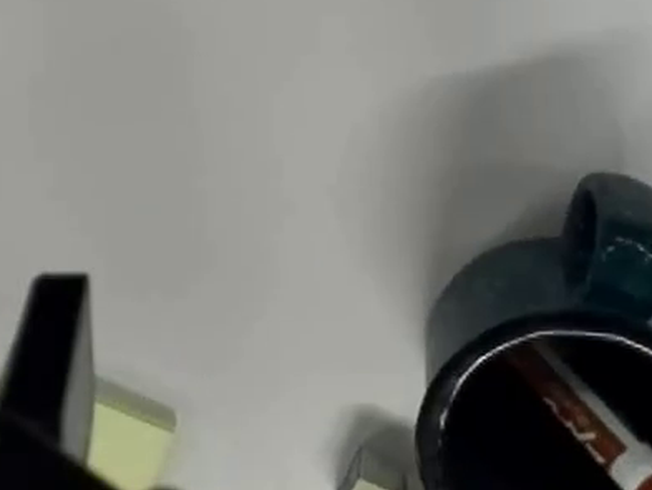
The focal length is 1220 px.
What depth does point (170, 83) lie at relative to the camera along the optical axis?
0.485m

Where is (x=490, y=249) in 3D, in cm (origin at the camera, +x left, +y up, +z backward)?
(-6.4, -0.1, -49.8)

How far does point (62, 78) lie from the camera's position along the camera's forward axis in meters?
0.487

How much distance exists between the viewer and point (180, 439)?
1.754 ft

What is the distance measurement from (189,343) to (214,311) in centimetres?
1.8

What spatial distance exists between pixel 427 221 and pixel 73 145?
5.82 inches

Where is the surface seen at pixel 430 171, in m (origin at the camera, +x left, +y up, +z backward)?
(-0.041, 0.029, -0.490)

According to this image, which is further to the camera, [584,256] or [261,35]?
[261,35]

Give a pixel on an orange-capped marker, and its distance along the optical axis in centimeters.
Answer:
(634, 459), 42.2 centimeters

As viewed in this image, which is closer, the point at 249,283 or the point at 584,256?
the point at 584,256

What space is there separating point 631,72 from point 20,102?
0.793ft

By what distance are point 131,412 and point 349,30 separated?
0.187m

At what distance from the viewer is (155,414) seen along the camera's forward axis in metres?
0.526

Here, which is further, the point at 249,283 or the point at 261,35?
the point at 249,283

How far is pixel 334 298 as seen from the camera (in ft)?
1.671

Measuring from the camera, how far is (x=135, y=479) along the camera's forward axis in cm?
52.8

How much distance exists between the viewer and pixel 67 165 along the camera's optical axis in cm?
49.9

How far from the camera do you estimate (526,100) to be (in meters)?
0.479
